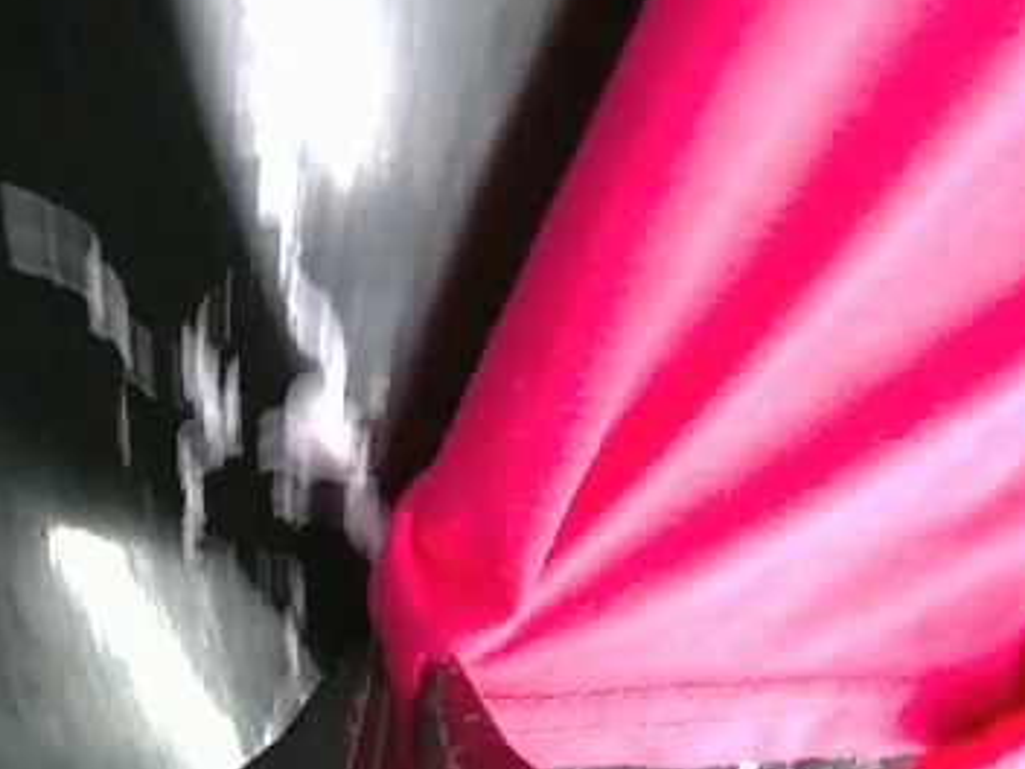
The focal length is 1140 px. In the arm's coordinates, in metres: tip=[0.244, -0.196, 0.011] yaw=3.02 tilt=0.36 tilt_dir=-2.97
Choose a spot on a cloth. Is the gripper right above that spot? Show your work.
Cloth: at (901, 417)
Where the gripper would land: (396, 654)
Gap right in the picture ≈ 0.059 m
Gap up in the picture ≈ 0.033 m
Picture right, in the arm's axes = (cos(yaw), sin(yaw)) = (cos(3.02), sin(3.02)) = (-0.993, 0.121)
Picture up, in the arm's axes = (-sin(yaw), cos(yaw)) = (-0.121, -0.993)
Move = gap right × picture right + gap up × picture up = 0.059 × (-0.993, 0.121) + 0.033 × (-0.121, -0.993) = (-0.063, -0.026) m
New position = tip + move = (0.244, -0.196) + (-0.063, -0.026) = (0.181, -0.222) m
Distance to move = √((-0.063)² + (-0.026)²) = 0.068 m
Lined up (within 0.02 m)? 0.068 ≥ 0.02, so no
